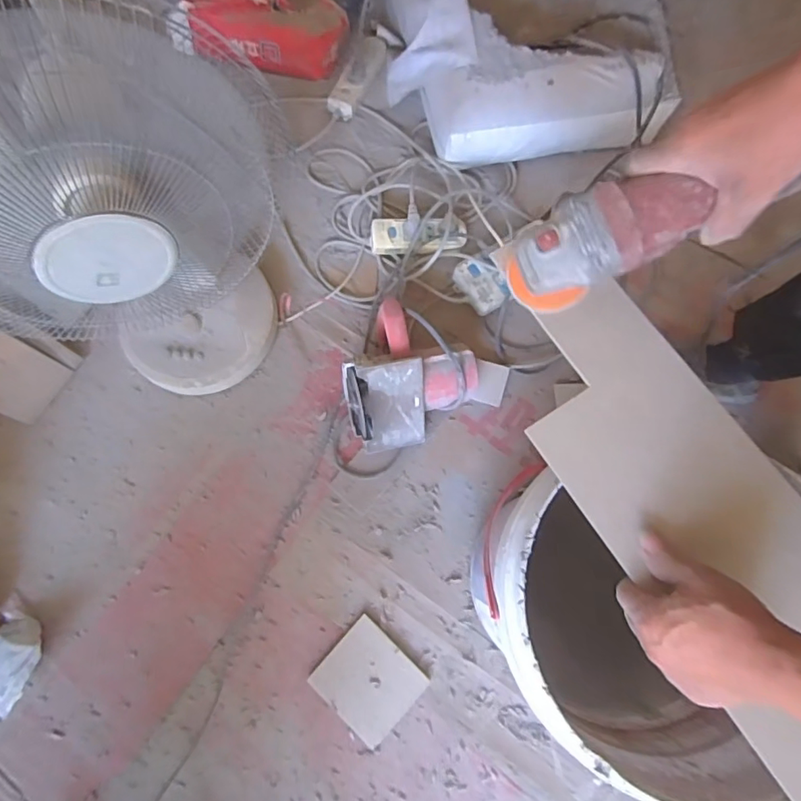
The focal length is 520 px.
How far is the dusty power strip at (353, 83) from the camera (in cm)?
99.2
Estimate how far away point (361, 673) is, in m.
0.74
